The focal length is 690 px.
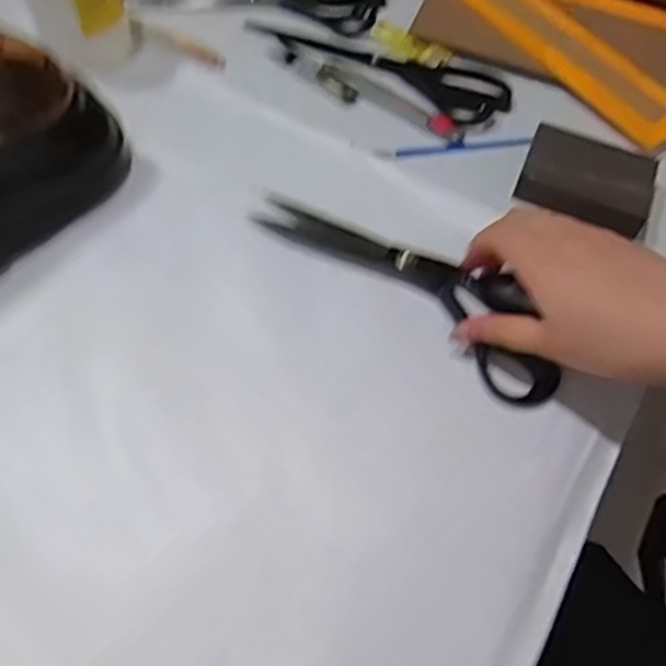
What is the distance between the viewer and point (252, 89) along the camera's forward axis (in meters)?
0.588

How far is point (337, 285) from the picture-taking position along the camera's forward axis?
18.64 inches

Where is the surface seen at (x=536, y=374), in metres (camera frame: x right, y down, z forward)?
(0.131, 0.027, 0.445)

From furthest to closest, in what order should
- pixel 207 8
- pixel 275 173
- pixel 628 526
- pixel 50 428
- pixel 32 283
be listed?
1. pixel 628 526
2. pixel 207 8
3. pixel 275 173
4. pixel 32 283
5. pixel 50 428

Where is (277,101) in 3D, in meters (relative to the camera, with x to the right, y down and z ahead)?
(-0.046, -0.194, 0.581)

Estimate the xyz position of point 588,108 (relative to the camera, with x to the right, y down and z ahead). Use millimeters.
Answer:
(220, -192, 592)

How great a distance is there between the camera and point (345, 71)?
1.971ft

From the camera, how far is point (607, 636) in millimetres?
442

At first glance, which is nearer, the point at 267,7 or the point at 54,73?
the point at 54,73

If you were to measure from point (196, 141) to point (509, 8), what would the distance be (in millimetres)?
332

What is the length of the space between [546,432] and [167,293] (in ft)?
0.871

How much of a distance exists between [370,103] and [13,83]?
273mm

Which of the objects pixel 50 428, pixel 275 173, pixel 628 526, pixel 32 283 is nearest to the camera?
pixel 50 428

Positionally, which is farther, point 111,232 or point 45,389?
point 111,232

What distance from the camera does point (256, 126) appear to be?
22.07 inches

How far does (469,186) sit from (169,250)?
0.232m

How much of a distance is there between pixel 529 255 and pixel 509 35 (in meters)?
0.324

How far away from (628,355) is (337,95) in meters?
0.335

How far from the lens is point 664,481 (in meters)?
0.907

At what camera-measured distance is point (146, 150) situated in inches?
21.37

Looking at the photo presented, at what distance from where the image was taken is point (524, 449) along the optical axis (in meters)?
0.420

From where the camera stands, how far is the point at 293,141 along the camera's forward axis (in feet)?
1.803

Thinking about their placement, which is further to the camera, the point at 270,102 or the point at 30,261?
the point at 270,102
